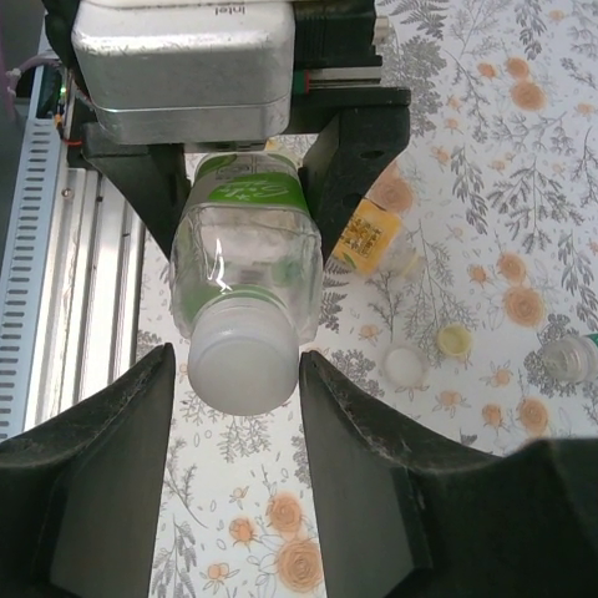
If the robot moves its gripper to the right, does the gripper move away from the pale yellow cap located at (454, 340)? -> no
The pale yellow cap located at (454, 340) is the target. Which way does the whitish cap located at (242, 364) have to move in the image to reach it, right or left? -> right
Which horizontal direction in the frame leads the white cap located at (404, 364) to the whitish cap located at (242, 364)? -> left
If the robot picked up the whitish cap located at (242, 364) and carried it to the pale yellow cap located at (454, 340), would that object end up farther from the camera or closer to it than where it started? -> farther
